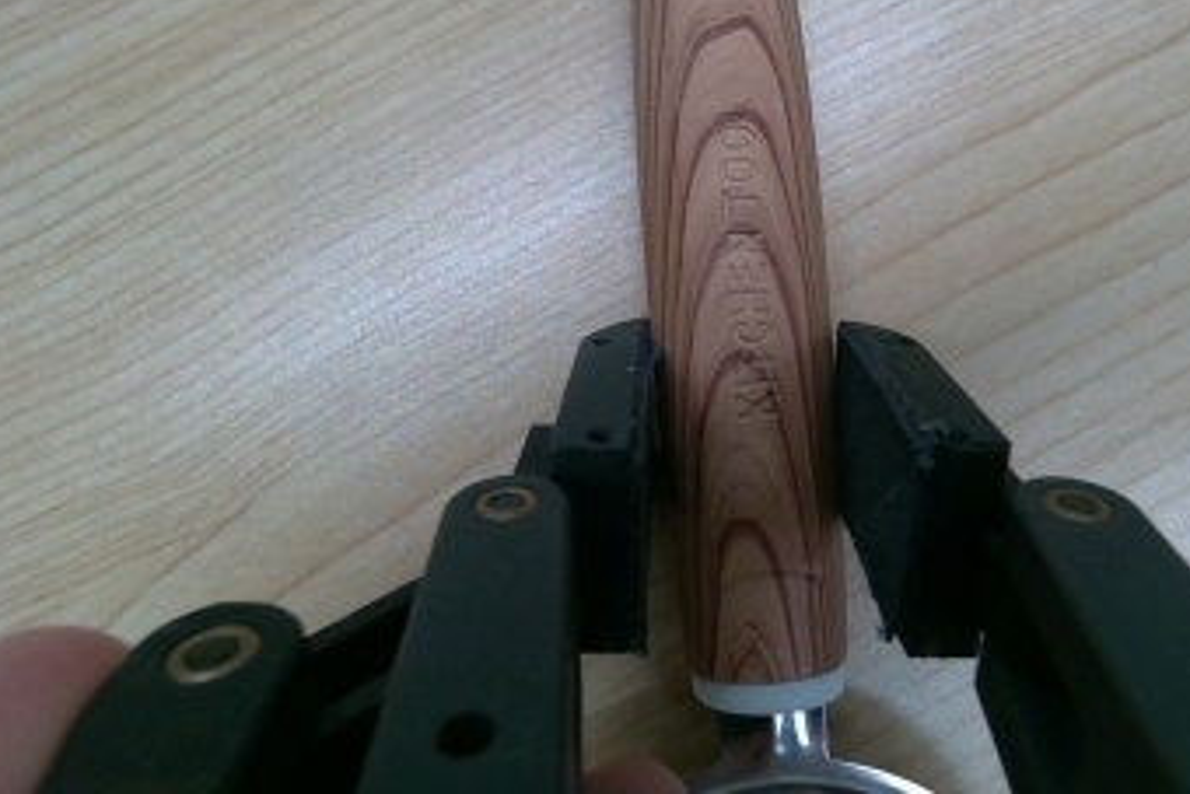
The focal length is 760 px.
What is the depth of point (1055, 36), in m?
0.11
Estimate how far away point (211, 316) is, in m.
0.11
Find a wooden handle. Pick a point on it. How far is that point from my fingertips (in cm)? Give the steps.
Where the fingertips would meet: at (736, 388), depth ~ 11.2 cm
Wooden handle: at (726, 159), depth ~ 8.3 cm
Forward = object depth - fingertip depth = 8.3 - 11.2 = -2.9 cm
Right of the fingertips ~ -0.4 cm
Down from the fingertips ~ -2.6 cm
Straight-line distance = sqrt(forward**2 + right**2 + down**2) = sqrt((-2.9)**2 + (-0.4)**2 + (-2.6)**2) = 3.9 cm
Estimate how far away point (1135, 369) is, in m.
0.11
